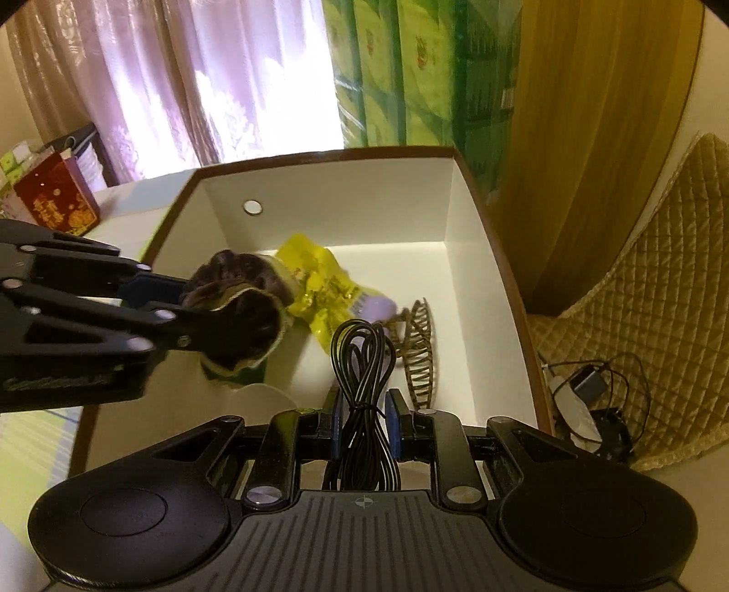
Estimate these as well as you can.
Question: From this vantage point, how far off is point x=536, y=318, in cm?
Answer: 64.9 centimeters.

Question: Would you say point x=258, y=173 or point x=138, y=152 is farther from the camera?
Answer: Point x=138, y=152.

Question: What depth does the camera see point x=302, y=254 at, in cm?
Answer: 27.8 centimeters.

Question: Give me the range from the camera to point x=277, y=227. (Unit: cm)
Answer: 31.8 centimeters.

Question: Point x=121, y=199: less than 20 centimeters from camera? (yes/no)
Answer: No.

